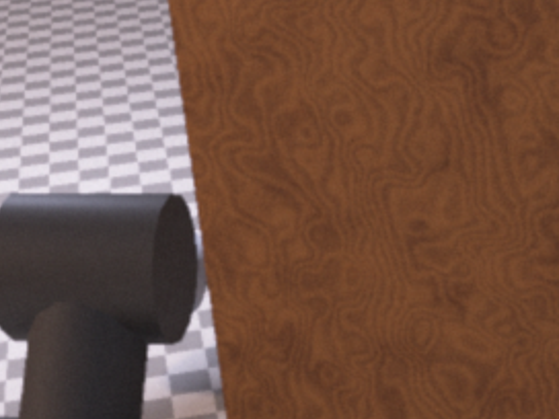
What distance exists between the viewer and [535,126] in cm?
57.8

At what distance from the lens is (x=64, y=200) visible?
76.2 centimetres

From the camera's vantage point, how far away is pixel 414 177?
2.020 ft

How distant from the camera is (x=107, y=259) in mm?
730

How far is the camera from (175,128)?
173.5 cm

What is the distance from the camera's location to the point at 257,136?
643mm
